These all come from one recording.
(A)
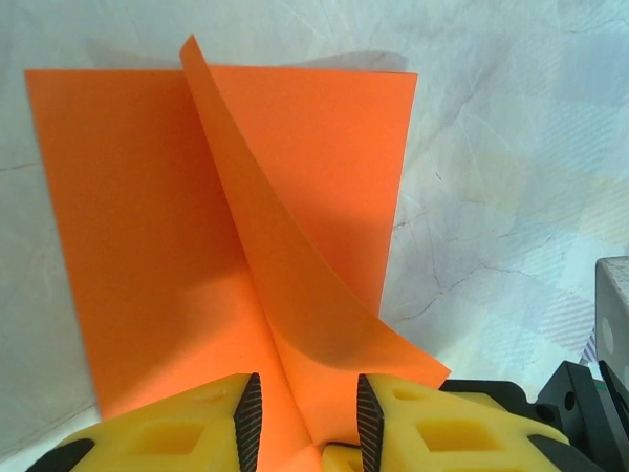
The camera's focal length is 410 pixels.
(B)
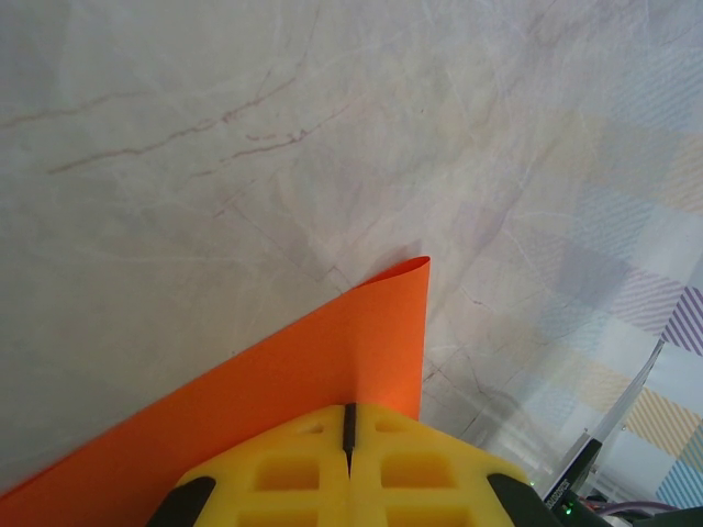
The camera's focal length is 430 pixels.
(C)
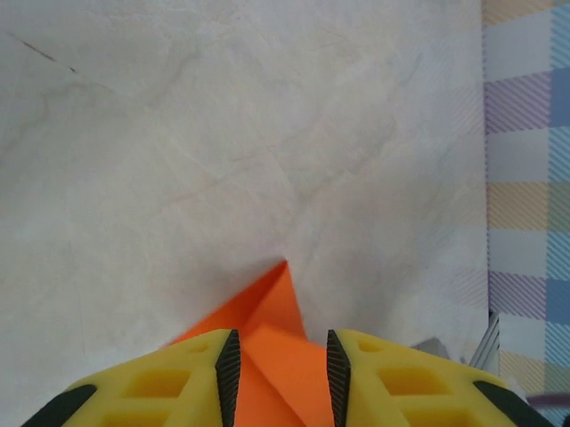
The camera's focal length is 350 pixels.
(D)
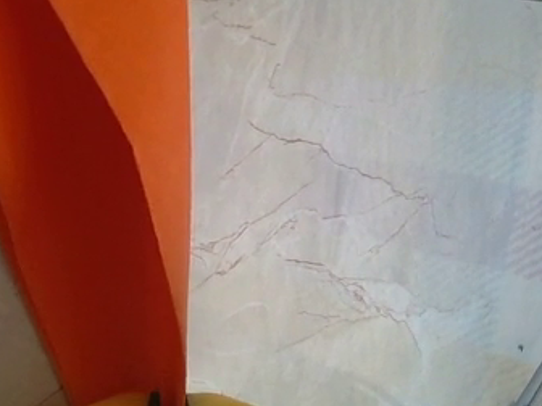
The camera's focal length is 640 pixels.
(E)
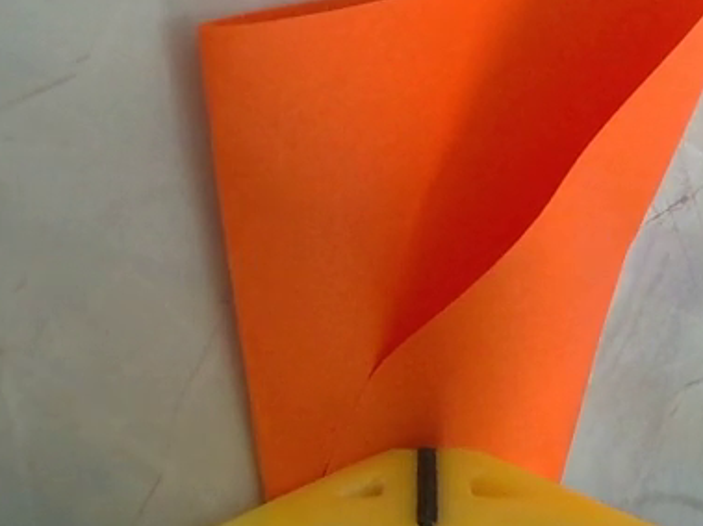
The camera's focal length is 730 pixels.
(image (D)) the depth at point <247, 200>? Point <247, 200> sits about 11.4 centimeters away.
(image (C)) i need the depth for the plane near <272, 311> About 21.4 centimeters from the camera.
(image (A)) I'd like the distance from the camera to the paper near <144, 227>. Depth: 8.2 centimeters.
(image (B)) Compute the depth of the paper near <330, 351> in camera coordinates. Estimated at 7.8 centimeters.
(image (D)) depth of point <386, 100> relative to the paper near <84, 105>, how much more 8.2 centimeters, approximately.
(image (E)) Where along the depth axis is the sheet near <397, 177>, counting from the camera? Somewhere near 7.6 centimeters.
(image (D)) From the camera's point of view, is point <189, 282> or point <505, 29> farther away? Point <505, 29> sits farther back.
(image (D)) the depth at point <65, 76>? 7.2 centimeters or so.
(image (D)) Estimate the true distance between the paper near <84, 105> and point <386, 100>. Close to 9.7 centimeters.
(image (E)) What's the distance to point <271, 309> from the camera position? Its depth is about 7.3 centimeters.
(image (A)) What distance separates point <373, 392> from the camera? Looks like 7.8 centimeters.
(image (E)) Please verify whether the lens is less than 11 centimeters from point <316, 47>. yes
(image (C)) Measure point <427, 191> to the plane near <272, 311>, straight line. I get 26.1 centimeters.
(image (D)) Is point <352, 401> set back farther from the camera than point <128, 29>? yes
